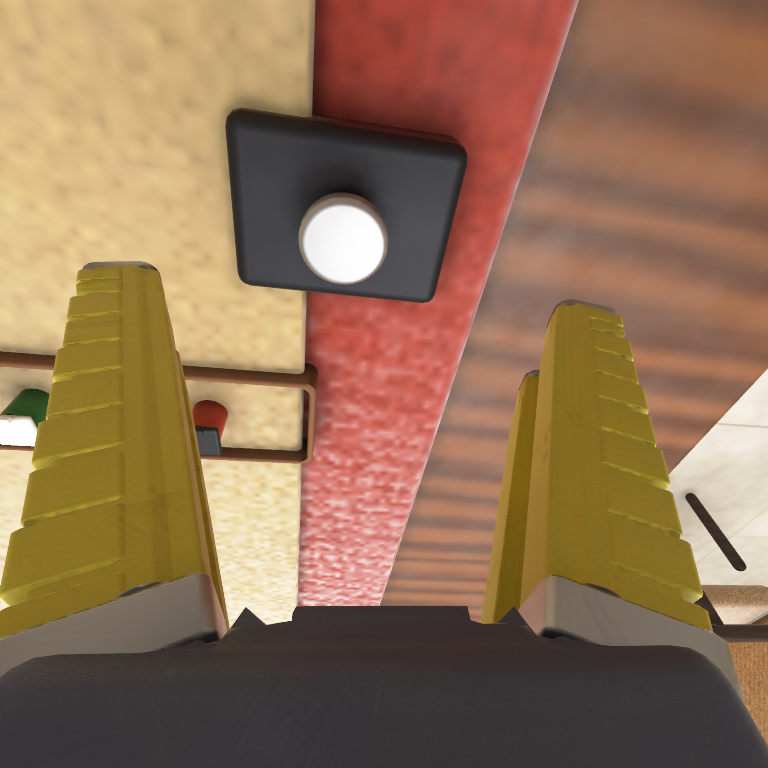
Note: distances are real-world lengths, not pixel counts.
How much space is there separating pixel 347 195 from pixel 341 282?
0.137 ft

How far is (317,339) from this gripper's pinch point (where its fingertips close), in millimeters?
161

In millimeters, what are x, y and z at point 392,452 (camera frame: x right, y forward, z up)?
(8, 387, -63)

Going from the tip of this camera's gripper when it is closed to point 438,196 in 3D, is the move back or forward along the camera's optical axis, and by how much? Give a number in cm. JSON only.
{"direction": "forward", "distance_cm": 7.2}

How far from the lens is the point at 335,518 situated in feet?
1.49

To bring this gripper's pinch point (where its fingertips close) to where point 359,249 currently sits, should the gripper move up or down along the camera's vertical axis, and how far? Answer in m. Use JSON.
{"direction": "up", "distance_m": 0.049}

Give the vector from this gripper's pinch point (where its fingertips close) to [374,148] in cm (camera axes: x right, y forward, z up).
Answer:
(0.3, 5.6, 9.7)

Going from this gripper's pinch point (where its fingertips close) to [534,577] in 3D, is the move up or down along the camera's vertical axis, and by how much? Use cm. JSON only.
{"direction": "down", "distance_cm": 4.9}

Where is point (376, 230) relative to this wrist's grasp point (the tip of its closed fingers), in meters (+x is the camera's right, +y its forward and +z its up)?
(0.004, 0.053, 0.057)

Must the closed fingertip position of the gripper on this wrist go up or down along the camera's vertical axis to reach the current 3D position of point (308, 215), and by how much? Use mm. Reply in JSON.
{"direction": "up", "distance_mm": 62}

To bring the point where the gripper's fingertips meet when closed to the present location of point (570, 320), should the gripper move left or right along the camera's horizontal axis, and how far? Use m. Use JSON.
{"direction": "right", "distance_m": 0.064}

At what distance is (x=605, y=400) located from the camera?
0.10 m

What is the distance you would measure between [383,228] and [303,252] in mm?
41

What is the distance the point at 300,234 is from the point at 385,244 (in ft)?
0.14

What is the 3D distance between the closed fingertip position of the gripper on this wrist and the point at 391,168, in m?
0.11

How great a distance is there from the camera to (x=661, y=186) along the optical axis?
0.882 ft

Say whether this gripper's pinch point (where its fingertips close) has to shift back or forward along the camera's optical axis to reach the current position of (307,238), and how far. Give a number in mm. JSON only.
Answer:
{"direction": "forward", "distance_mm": 54}

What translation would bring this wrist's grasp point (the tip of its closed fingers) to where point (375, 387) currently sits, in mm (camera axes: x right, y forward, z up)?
(1, 188, -19)

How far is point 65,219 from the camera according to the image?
0.23 m

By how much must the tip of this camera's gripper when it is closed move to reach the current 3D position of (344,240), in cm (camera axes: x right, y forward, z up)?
(-1.2, 5.6, 5.3)
